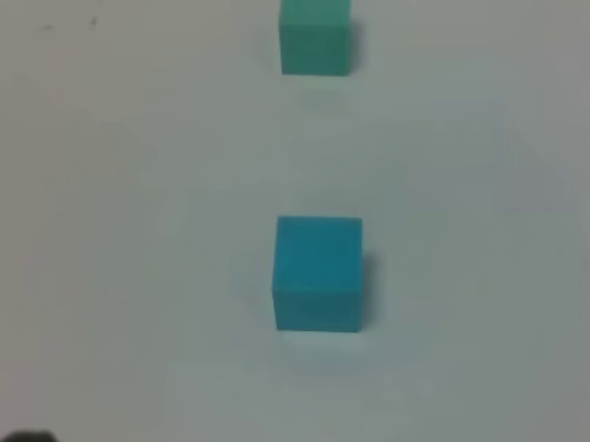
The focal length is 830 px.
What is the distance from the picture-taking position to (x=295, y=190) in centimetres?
45.6

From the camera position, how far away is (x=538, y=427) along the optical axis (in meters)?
0.370

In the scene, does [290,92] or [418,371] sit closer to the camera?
[418,371]

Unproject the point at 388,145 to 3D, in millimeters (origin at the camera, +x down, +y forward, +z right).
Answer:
(-43, 475, 53)

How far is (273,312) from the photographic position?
1.342ft

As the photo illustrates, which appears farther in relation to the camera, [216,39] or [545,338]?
[216,39]

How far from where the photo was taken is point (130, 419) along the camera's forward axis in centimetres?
37.6

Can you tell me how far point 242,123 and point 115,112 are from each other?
74 millimetres

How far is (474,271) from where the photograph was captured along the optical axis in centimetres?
42.2

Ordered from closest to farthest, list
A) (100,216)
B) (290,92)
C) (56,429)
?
(56,429) → (100,216) → (290,92)

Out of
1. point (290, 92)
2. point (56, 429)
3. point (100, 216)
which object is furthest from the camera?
point (290, 92)

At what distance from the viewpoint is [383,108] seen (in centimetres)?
49.3

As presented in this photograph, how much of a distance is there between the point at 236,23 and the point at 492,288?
0.244m

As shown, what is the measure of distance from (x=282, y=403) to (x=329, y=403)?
0.021m

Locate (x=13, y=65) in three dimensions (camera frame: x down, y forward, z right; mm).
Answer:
(-94, 518, -170)

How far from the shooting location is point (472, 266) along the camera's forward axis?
0.424 meters

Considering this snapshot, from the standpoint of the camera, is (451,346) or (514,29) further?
(514,29)

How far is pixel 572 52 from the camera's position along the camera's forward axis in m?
0.519

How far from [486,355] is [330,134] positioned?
0.526 feet

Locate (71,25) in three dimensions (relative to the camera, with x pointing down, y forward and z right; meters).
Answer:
(-0.123, 0.540, -0.141)

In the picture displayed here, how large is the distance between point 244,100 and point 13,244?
155mm

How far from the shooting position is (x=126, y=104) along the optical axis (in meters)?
0.497

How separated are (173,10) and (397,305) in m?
0.260
